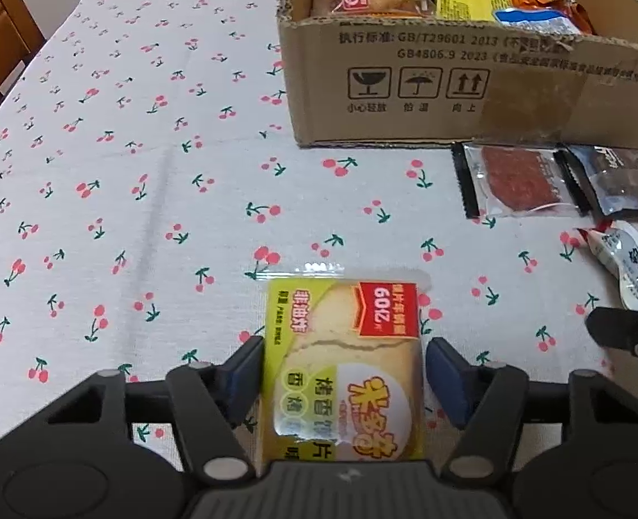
Prompt: How much larger is the depth of the spot at (132, 73) than that of the spot at (210, 404) in centimeters? Roughly is fine.
Response: 19

Prompt: How far away from the viewer does the spot at (294, 81) sit in centimeters? Roughly is fine.
Response: 18

Prompt: Hey, which is nearer the camera, the spot at (414, 437) or the spot at (96, 219)?
Response: spot at (414, 437)

Prompt: Relative to the camera, is the spot at (310, 228) farther off than the spot at (301, 301)?
Response: Yes

Prompt: Using depth, how far is the spot at (294, 81) from the spot at (132, 73) in centimeters? Roughly is fine.
Response: 17

